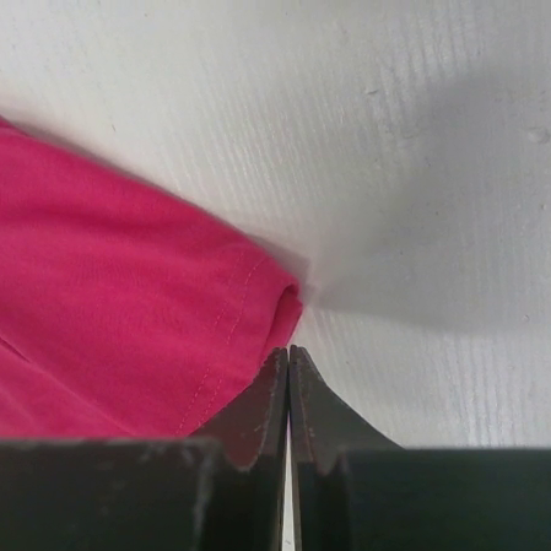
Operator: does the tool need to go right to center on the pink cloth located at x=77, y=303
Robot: no
